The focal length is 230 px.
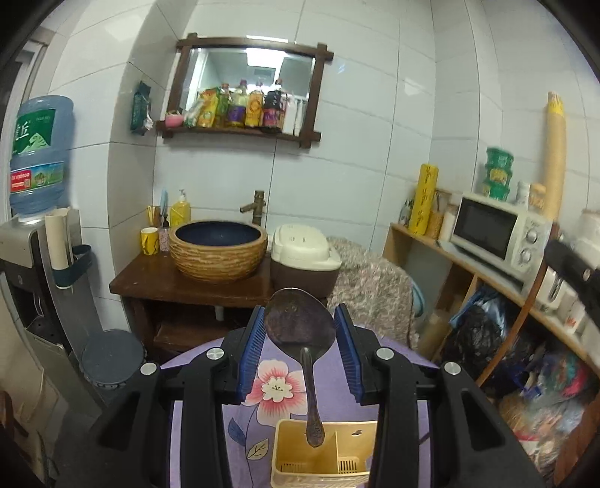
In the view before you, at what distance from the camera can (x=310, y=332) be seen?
0.399 feet

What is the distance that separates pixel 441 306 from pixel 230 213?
46.40 inches

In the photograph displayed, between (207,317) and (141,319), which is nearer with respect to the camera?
(141,319)

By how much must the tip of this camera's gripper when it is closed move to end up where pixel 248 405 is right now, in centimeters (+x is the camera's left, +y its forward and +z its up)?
(9.6, 21.8, -24.7)

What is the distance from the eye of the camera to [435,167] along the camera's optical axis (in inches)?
36.79

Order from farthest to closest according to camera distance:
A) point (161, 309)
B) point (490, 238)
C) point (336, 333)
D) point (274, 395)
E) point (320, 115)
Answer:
point (320, 115) > point (161, 309) > point (490, 238) > point (274, 395) > point (336, 333)

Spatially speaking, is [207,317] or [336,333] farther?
[207,317]

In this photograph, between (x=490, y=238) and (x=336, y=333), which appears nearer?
(x=336, y=333)

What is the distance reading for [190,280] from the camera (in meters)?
0.739

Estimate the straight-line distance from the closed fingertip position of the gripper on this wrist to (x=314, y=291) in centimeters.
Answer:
61.4

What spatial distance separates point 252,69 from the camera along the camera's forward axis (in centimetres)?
82.3

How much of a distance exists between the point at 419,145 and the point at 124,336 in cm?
175.2

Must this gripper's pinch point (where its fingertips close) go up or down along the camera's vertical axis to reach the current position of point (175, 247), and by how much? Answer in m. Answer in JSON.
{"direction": "up", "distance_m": 0.051}

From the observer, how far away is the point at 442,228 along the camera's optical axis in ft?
3.187

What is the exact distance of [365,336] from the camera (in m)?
0.091

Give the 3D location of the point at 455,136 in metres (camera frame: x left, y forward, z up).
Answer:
(-0.829, 0.910, 0.618)

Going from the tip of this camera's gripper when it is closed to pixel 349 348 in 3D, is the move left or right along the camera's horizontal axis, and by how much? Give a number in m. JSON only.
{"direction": "right", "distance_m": 0.020}

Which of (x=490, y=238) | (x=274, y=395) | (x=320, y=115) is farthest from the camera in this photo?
(x=320, y=115)

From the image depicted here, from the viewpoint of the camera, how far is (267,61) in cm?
81.3

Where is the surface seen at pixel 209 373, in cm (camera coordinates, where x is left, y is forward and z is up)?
(3.1, 6.5, -4.1)

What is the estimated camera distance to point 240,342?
8.7 centimetres

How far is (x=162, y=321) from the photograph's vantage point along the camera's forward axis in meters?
0.865

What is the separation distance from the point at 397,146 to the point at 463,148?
1.242 ft

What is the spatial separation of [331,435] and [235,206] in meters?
1.013

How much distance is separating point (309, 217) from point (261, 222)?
0.801 feet

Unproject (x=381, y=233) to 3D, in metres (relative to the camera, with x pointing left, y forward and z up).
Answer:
(-0.466, 1.260, 0.109)

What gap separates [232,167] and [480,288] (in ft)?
3.851
